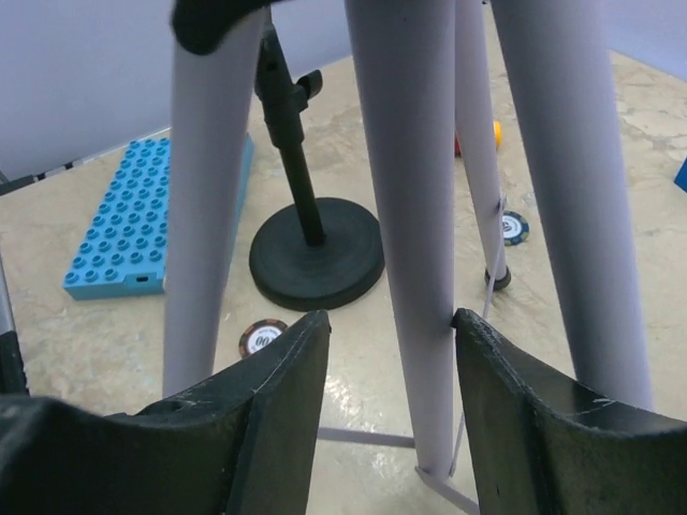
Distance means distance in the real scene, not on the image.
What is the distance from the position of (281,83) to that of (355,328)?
0.18 meters

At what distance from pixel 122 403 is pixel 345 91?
412 mm

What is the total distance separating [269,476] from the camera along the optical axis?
83 mm

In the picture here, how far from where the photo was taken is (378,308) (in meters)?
0.36

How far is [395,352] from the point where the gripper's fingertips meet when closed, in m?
0.19

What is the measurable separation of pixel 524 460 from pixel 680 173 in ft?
1.44

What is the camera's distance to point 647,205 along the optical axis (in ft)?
1.26

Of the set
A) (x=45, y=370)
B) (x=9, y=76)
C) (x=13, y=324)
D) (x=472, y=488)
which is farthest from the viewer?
(x=9, y=76)

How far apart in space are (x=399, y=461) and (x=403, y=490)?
0.02m

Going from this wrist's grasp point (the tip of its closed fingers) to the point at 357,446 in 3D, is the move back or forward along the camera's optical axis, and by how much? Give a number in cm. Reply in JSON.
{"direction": "forward", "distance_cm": 14.5}

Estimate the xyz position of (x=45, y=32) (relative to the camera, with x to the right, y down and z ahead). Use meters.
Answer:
(-0.295, -0.224, 0.498)

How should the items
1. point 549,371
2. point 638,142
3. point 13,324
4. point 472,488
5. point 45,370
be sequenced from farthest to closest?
point 638,142 > point 13,324 > point 45,370 > point 472,488 > point 549,371

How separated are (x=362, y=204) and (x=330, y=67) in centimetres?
26.7

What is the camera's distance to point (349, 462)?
286mm

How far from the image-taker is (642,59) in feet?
1.84

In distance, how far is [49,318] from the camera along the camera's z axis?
398mm

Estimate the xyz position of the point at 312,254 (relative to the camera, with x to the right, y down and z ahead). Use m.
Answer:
(-0.023, -0.002, 0.379)

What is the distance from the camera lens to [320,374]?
13.3 centimetres

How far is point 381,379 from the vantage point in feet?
1.05

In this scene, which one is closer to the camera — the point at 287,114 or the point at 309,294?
the point at 287,114

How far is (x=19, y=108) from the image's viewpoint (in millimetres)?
536

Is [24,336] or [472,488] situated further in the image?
[24,336]

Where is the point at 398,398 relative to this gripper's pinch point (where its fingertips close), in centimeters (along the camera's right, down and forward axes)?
(2.3, 6.6, 16.1)

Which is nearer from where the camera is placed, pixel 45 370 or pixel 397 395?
pixel 397 395

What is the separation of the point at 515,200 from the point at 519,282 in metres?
0.10

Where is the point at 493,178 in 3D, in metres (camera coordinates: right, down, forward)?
(0.085, -0.045, 0.257)

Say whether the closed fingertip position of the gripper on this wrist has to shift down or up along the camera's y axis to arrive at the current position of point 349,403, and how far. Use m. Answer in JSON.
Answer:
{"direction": "down", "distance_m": 0.070}
